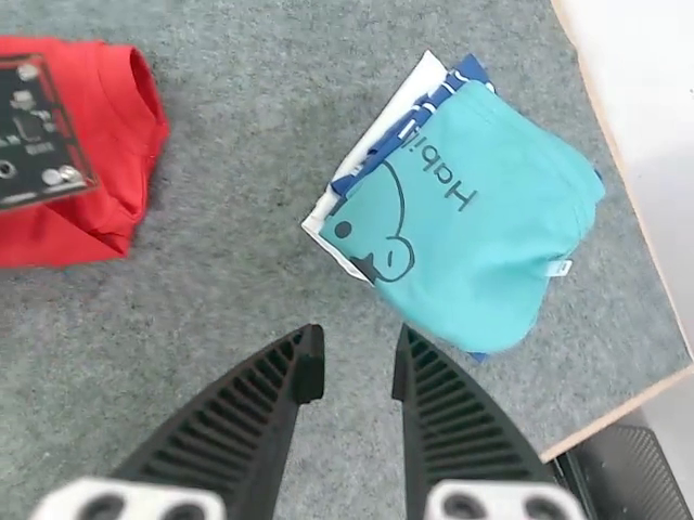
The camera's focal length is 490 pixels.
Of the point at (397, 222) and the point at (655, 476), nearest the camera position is the point at (397, 222).
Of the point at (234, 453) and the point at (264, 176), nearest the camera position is the point at (234, 453).
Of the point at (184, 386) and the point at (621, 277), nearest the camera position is the point at (184, 386).
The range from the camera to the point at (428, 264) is 0.302 meters.
